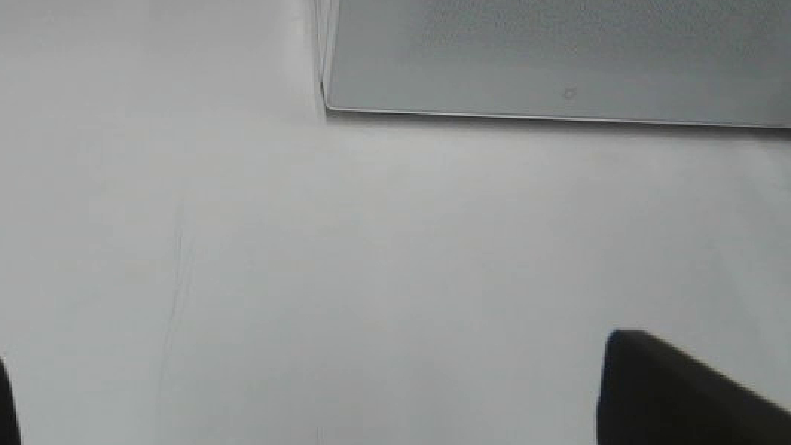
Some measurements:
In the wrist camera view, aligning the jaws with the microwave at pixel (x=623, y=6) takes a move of 208 mm right and 29 mm up.
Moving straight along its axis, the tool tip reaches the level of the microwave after 393 mm.
